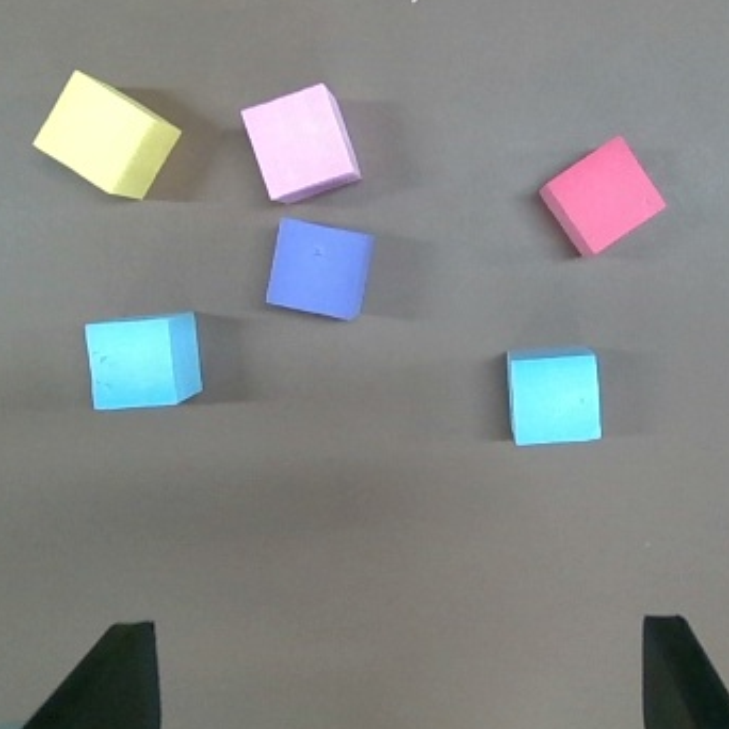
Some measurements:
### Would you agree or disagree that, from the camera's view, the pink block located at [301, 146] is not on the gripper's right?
agree

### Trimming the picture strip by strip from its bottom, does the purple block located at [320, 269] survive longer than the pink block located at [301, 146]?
no

